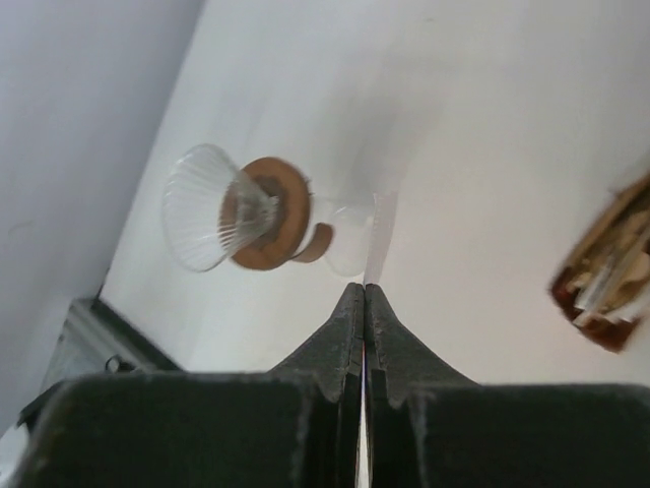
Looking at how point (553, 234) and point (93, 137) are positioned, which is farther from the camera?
point (93, 137)

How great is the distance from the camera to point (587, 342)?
1.109 feet

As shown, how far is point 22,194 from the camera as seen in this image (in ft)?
2.410

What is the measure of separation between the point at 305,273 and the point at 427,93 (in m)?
0.249

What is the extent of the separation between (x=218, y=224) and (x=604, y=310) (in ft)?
0.969

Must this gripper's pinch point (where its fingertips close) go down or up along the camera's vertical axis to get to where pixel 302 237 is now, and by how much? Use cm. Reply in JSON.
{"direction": "up", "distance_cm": 2.2}

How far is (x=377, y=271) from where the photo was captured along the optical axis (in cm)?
47.0

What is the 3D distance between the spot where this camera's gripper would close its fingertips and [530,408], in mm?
118

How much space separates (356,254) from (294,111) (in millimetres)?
226

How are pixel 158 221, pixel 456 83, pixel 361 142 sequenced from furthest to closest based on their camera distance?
pixel 158 221 > pixel 361 142 > pixel 456 83

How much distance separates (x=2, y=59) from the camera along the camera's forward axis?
660 mm

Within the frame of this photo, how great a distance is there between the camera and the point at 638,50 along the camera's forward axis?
13.78 inches

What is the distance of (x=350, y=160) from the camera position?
517mm

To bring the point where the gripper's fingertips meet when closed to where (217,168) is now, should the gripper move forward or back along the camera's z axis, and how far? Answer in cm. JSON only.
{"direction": "forward", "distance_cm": 21.1}

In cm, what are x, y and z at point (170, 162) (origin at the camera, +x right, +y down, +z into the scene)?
(-24.9, -13.3, 74.0)

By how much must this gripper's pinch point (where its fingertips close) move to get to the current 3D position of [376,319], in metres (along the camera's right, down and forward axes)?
(-0.001, 0.002, -0.042)

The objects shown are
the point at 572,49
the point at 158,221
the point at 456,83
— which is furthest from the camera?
the point at 158,221

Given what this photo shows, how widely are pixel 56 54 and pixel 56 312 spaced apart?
17.28 inches

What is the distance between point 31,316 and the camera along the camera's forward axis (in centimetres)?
80.8

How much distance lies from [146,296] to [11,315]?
0.258 metres

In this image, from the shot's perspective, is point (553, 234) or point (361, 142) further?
point (361, 142)

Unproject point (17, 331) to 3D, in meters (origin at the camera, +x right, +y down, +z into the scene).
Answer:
(-0.524, 0.151, 0.801)

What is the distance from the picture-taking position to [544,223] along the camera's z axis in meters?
0.374

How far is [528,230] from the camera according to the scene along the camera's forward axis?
0.382 m

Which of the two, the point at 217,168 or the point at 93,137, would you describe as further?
the point at 93,137

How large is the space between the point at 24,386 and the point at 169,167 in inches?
19.33

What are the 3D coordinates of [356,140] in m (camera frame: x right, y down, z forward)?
(0.039, -0.122, 0.516)
